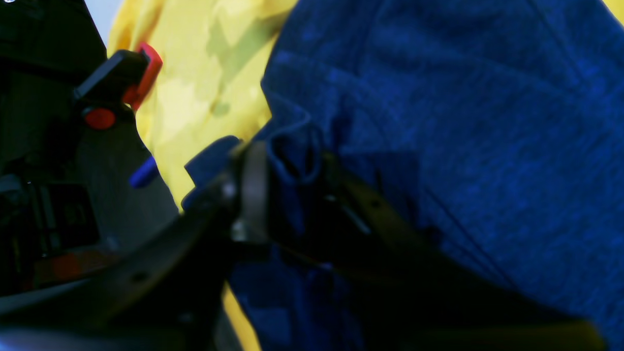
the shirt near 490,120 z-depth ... 0.107 metres
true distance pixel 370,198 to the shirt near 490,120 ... 0.060 metres
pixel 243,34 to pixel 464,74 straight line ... 0.118 metres
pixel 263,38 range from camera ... 0.155 metres
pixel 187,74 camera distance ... 0.186 metres
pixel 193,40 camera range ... 0.183 metres
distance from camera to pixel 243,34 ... 0.161 metres
